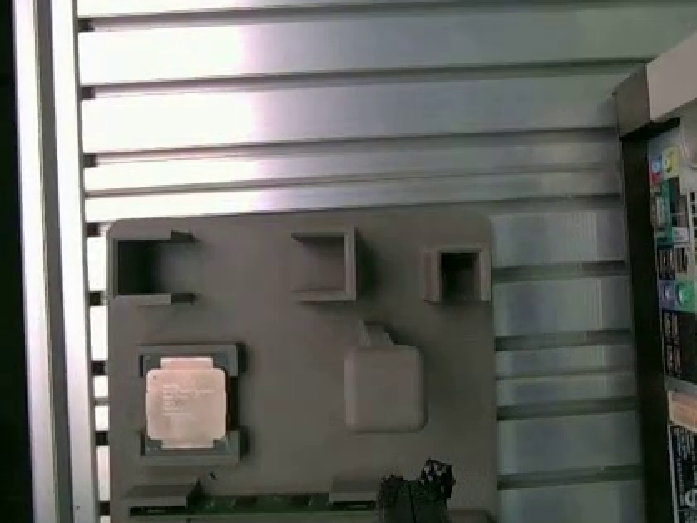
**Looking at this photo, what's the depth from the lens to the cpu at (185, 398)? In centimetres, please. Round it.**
about 36 centimetres

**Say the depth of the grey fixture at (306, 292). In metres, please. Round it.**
about 0.34 metres

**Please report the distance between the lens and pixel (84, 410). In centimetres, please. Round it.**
about 38 centimetres

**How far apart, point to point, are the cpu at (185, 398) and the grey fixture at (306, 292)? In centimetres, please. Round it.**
about 9 centimetres

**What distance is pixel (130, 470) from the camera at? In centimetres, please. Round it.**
about 38 centimetres

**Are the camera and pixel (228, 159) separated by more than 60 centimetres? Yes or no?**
no

